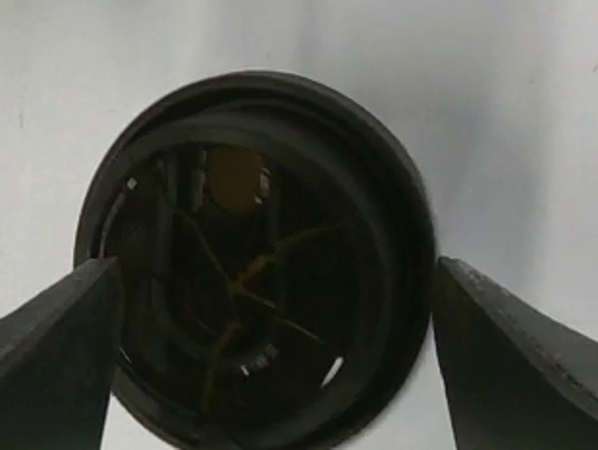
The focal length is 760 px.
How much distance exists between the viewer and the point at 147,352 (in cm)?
17.1

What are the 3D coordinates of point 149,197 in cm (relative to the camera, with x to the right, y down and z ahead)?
(-3.4, -0.6, 16.9)

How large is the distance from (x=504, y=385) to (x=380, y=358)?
58 mm

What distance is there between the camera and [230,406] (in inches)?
6.52

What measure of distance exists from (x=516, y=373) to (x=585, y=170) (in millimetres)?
174

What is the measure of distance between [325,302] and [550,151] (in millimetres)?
135

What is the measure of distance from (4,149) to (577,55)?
238mm

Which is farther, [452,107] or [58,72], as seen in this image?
[58,72]

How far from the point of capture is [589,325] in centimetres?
25.5

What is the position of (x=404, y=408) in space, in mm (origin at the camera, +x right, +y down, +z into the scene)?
(37, 64, 274)

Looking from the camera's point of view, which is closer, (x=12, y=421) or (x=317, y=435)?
(x=12, y=421)

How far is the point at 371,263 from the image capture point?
15.3 centimetres

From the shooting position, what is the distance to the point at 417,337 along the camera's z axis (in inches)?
6.55

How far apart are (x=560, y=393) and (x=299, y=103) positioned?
96 millimetres

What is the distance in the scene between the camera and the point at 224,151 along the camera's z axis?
161 mm

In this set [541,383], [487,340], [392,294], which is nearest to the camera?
[541,383]

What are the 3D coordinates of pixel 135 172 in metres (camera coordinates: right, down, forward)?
(-0.037, -0.012, 0.169)

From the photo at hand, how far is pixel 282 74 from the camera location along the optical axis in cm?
28.7

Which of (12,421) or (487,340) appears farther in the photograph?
(487,340)

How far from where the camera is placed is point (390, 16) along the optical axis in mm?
274

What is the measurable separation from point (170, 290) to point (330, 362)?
0.128 ft

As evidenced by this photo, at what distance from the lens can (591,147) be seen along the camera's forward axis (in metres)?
0.254

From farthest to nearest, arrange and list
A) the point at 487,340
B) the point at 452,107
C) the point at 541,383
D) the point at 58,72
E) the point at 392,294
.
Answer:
the point at 58,72 > the point at 452,107 > the point at 392,294 > the point at 487,340 > the point at 541,383
